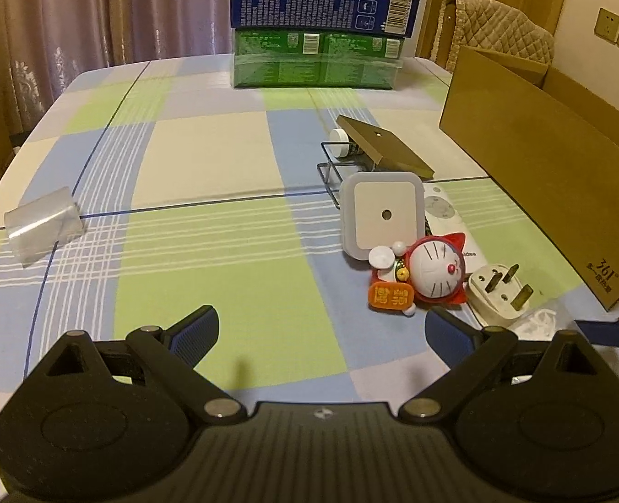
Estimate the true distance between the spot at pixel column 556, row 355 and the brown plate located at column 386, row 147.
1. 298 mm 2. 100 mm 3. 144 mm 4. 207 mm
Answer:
1
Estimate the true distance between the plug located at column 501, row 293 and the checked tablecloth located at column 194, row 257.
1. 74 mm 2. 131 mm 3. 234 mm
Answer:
3
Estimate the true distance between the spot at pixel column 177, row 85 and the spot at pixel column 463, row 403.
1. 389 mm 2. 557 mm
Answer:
2
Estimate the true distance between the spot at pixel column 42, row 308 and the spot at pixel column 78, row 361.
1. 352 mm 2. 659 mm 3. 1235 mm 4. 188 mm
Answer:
4
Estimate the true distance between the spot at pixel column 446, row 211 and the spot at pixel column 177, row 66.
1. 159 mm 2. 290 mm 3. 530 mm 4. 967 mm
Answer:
3
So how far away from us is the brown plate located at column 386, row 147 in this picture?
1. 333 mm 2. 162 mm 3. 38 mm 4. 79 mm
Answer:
1
